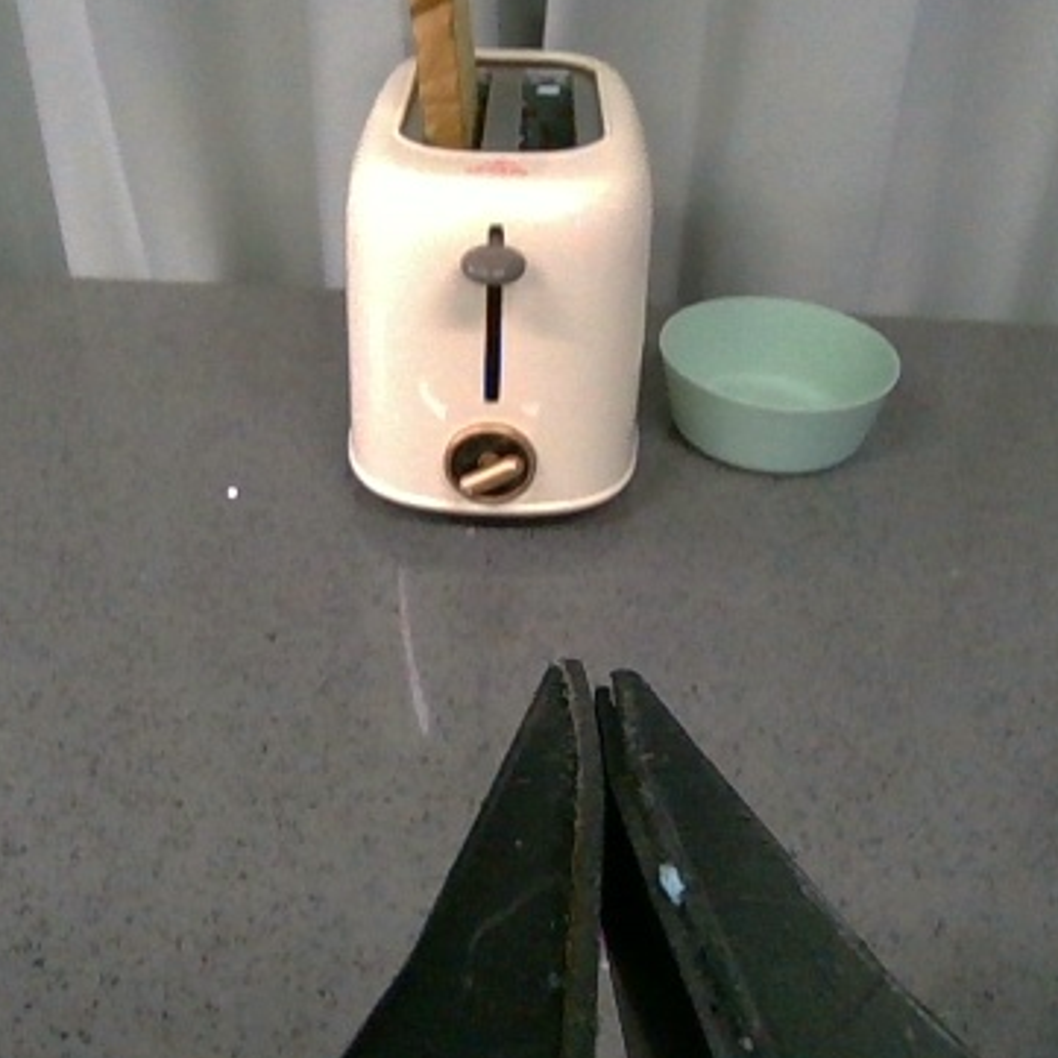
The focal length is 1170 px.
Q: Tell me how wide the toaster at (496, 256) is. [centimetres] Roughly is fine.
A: I'd say 12 cm.
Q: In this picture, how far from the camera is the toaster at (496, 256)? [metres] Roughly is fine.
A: Approximately 0.44 m.
